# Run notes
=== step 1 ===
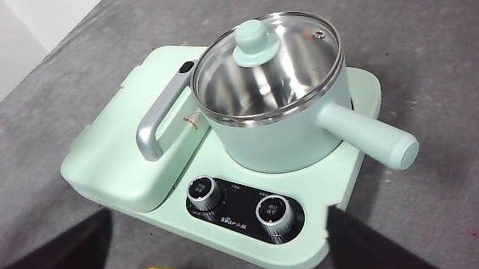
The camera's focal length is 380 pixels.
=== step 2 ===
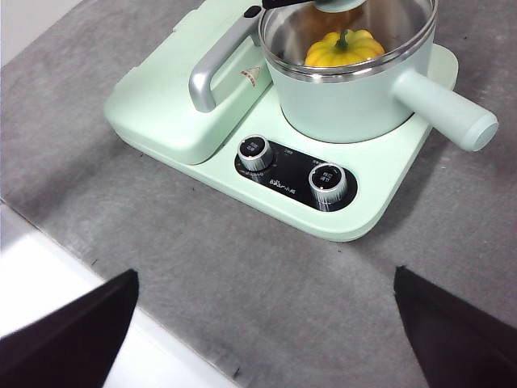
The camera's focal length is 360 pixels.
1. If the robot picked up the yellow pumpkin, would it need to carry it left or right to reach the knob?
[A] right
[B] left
[B] left
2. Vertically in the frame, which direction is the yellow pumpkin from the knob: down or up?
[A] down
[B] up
[B] up
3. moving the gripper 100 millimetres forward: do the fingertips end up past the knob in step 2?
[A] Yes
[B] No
[B] No
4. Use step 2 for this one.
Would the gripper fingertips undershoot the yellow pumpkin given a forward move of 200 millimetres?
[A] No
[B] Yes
[B] Yes
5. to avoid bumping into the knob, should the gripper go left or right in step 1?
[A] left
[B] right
[B] right
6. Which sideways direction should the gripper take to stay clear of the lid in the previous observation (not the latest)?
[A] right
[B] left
[B] left
